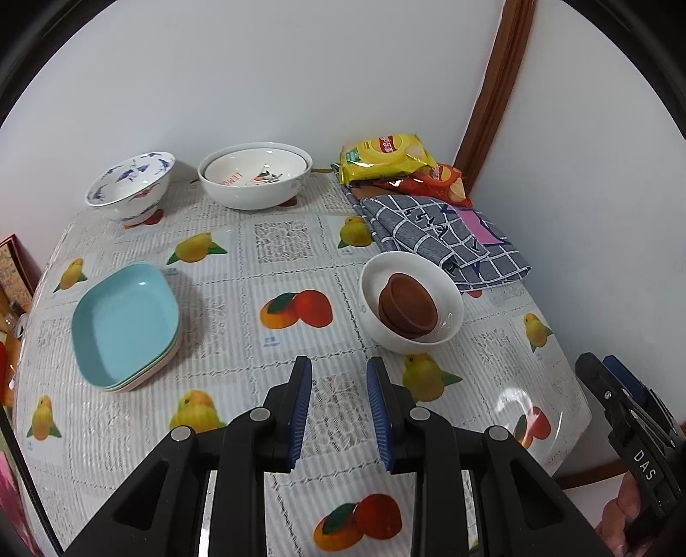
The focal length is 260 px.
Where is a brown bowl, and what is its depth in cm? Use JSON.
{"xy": [406, 300], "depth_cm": 27.6}
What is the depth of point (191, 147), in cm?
40.0
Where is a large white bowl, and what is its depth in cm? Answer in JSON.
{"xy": [282, 165], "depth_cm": 45.3}
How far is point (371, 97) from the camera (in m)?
0.43
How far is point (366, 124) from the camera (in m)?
0.48
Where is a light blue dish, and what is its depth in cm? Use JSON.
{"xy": [124, 321], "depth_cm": 23.3}
